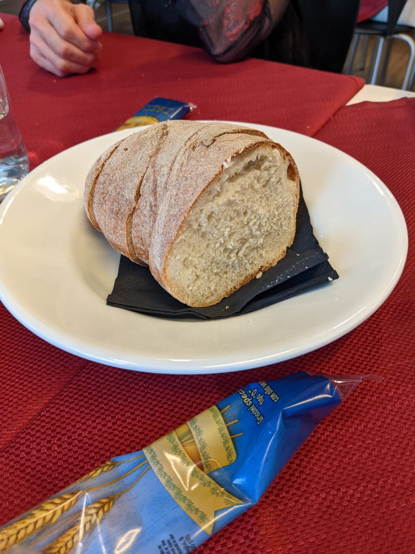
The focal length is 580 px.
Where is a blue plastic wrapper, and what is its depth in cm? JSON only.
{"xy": [157, 112], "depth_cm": 55.8}
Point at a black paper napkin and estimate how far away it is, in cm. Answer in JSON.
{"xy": [245, 298], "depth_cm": 35.8}
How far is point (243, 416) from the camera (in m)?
0.307
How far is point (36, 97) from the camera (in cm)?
63.4
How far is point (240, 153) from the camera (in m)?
0.355
